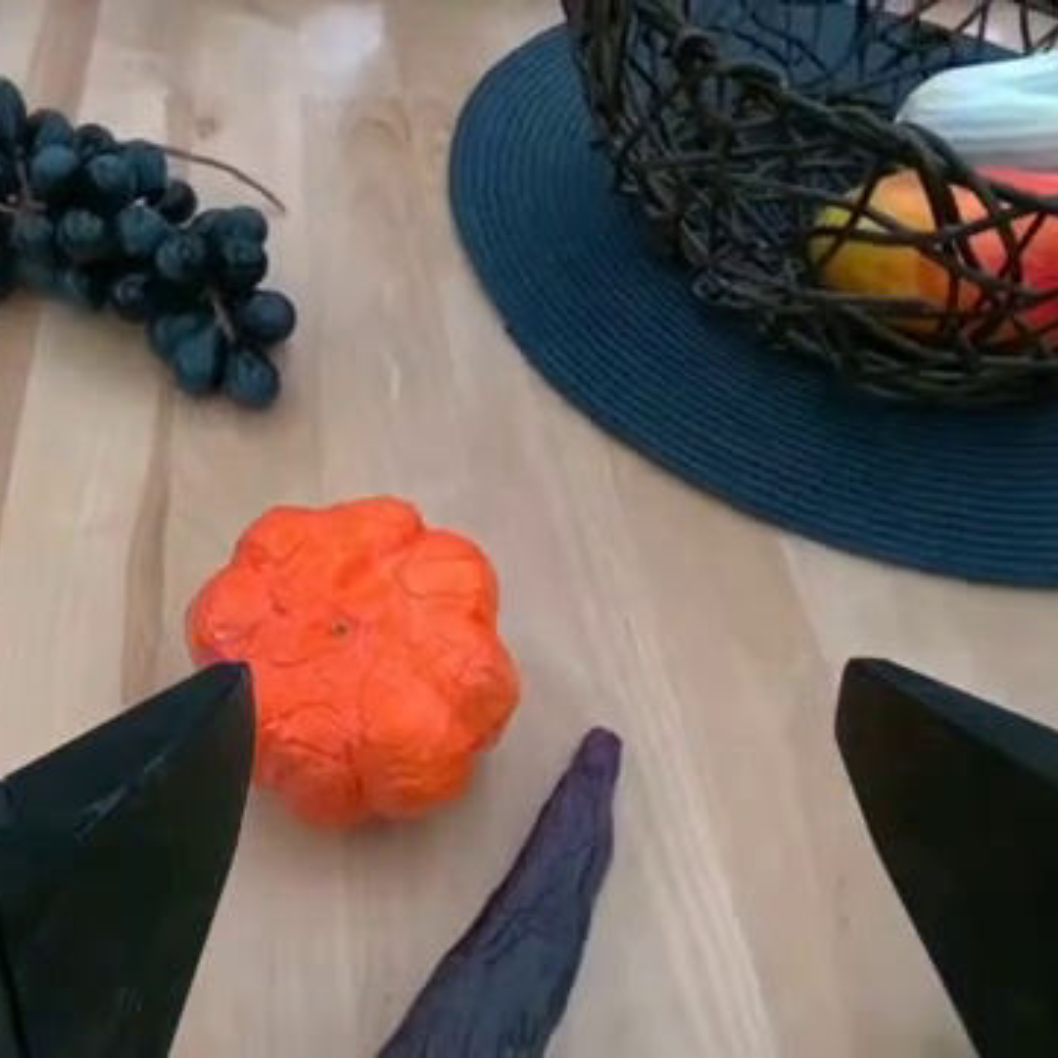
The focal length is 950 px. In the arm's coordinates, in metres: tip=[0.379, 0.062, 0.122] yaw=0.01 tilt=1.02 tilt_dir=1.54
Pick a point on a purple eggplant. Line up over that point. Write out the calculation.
Purple eggplant: at (521, 900)
Going straight down, the gripper lands at: (464, 947)
Offset right in the picture: about 0.013 m
Offset up in the picture: about 0.010 m
Picture right, in the arm's axes = (cos(yaw), sin(yaw)) = (cos(0.01), sin(0.01)) = (1.000, 0.010)
Picture up, in the arm's axes = (-sin(yaw), cos(yaw)) = (-0.010, 1.000)
Move = offset right * picture right + offset up * picture up = 0.013 * (1.000, 0.010) + 0.010 * (-0.010, 1.000) = (0.013, 0.010) m
Goal = tip + move = (0.379, 0.062) + (0.013, 0.010) = (0.392, 0.072) m
Length of the move = sqrt(0.013^2 + 0.010^2) = 0.016 m
Already lined up (within 0.02 m)? 0.016 < 0.02, so yes
